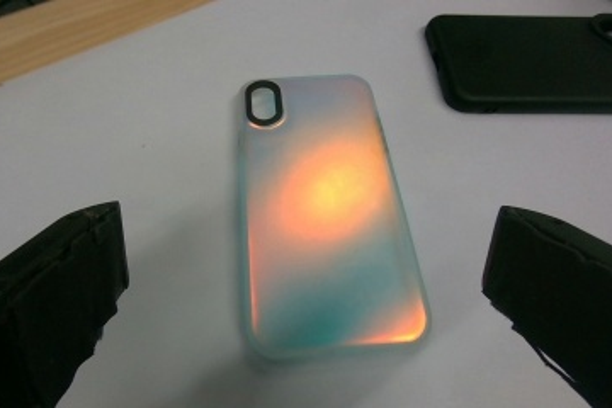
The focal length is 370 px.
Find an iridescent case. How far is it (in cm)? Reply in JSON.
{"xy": [334, 291], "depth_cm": 16.0}
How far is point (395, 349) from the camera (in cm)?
14.9
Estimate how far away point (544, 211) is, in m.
0.18
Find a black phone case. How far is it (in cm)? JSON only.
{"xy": [519, 63], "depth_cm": 21.4}
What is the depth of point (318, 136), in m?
0.20
